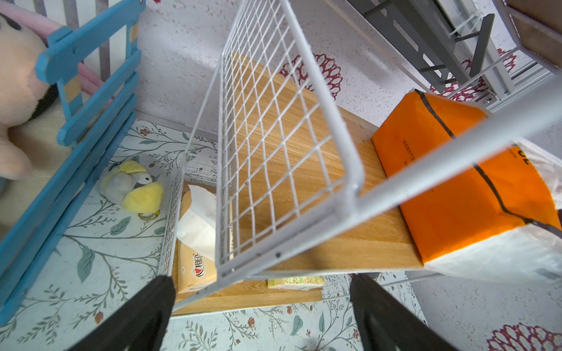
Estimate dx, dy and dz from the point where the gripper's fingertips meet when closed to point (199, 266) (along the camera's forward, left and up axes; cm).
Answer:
(15.5, 8.6, -6.0)

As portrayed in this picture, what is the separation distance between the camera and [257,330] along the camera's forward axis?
309mm

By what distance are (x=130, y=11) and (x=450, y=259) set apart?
0.382m

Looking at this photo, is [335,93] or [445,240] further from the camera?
[335,93]

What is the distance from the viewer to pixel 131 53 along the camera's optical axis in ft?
0.875

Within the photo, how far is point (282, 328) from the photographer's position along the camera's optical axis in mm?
331

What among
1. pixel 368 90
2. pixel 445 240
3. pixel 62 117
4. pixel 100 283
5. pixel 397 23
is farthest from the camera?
pixel 368 90

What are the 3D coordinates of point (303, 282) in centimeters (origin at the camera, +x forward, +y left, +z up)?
(32.3, -5.9, -16.8)

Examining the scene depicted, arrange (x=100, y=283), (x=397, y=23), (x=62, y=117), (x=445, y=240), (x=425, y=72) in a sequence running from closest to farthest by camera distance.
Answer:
(x=445, y=240)
(x=62, y=117)
(x=100, y=283)
(x=397, y=23)
(x=425, y=72)

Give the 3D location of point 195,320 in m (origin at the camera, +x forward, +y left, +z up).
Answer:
(0.273, 0.099, -0.191)

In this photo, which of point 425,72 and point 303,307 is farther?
point 303,307

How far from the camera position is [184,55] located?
1.152ft

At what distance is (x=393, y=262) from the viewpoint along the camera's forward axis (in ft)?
0.484

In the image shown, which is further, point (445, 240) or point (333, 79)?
point (333, 79)

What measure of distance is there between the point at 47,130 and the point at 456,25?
0.596 metres

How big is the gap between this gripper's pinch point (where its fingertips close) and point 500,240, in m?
0.166

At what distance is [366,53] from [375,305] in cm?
45.5

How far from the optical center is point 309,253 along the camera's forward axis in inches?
4.38

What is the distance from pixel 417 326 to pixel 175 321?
0.295 metres

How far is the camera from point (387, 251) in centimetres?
15.0

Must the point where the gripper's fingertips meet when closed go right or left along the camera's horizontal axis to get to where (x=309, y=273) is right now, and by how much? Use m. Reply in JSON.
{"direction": "right", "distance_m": 0.023}

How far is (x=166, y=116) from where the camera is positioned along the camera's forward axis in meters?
0.442

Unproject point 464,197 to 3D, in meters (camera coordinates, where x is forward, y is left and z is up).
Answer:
(0.144, -0.146, -0.017)

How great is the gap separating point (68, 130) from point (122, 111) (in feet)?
0.424

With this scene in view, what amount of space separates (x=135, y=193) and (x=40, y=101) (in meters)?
0.126

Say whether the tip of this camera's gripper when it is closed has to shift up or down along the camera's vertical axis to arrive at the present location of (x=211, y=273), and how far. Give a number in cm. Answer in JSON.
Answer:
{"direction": "down", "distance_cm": 6.8}

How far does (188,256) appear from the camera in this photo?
0.254 meters
